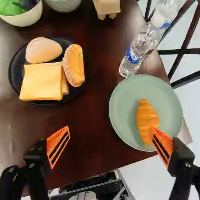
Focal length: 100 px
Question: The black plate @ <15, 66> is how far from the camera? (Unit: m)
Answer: 0.353 meters

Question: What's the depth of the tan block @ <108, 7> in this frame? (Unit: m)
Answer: 0.385 meters

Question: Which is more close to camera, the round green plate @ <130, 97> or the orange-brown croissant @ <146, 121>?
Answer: the orange-brown croissant

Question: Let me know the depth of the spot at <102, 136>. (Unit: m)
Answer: 0.309 meters

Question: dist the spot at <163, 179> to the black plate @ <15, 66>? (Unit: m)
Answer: 1.359 meters

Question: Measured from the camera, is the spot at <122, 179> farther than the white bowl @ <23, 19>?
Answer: yes

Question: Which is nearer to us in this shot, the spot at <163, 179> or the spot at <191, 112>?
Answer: the spot at <163, 179>

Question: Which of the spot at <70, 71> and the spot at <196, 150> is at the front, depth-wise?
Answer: the spot at <70, 71>

